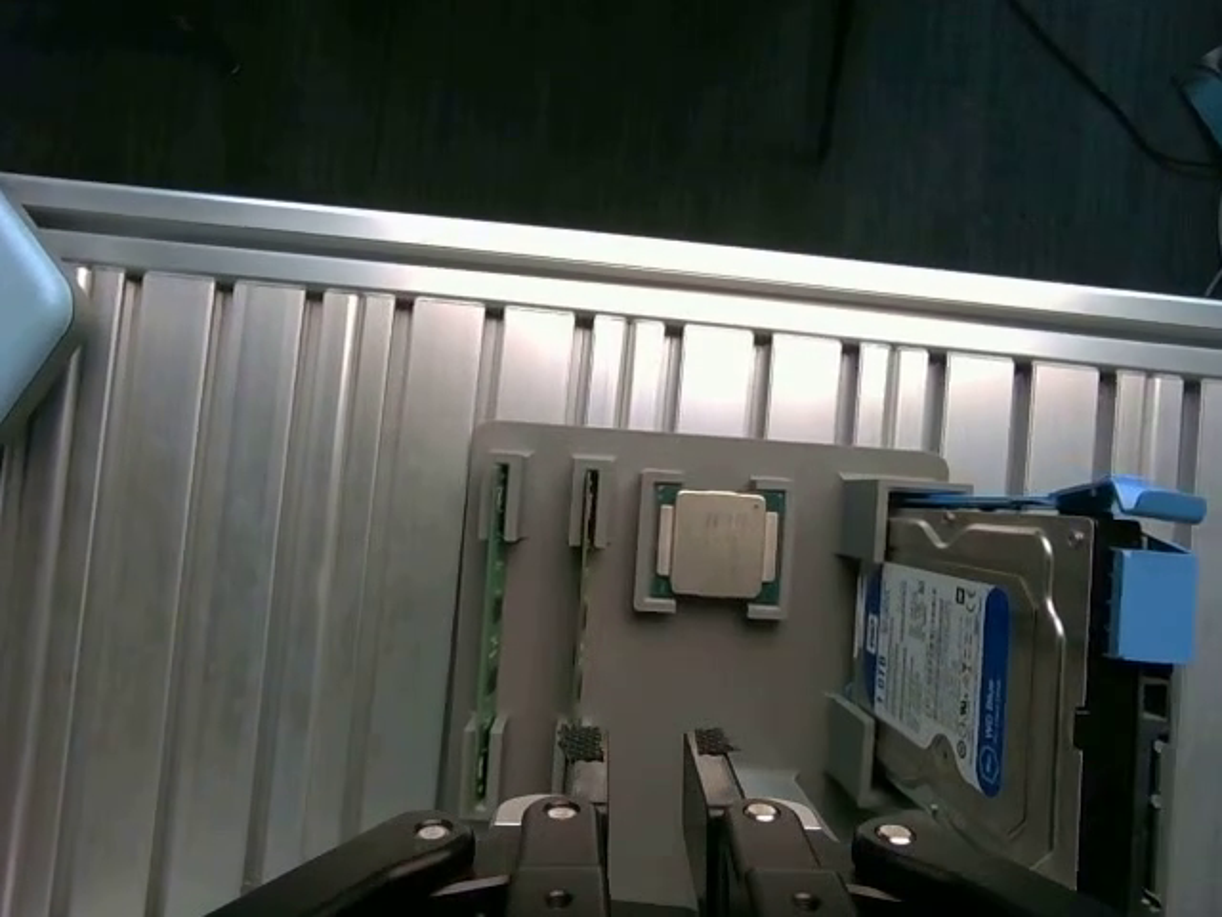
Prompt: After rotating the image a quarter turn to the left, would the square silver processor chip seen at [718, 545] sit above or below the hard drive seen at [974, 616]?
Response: Below

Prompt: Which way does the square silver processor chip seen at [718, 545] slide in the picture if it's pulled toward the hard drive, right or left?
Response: Right

